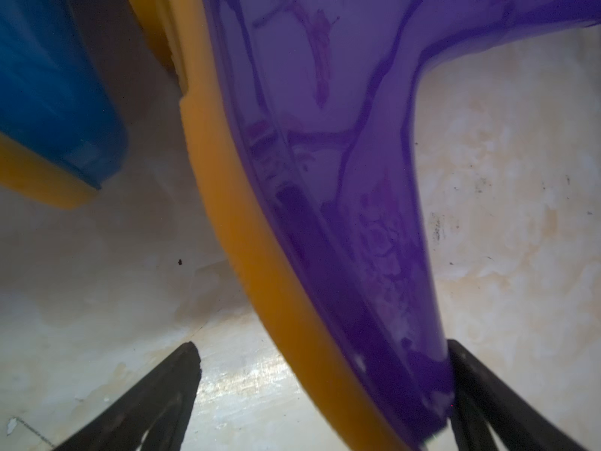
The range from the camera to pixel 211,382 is 13.9 centimetres.
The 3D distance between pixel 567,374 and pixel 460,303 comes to 10.0 centimetres.
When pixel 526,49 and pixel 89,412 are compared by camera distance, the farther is pixel 526,49.
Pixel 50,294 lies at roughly 12.9 centimetres from the camera.
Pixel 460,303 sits 15.6 centimetres from the camera.
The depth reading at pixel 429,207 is 15.2 centimetres.
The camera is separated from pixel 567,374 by 16.8 centimetres.
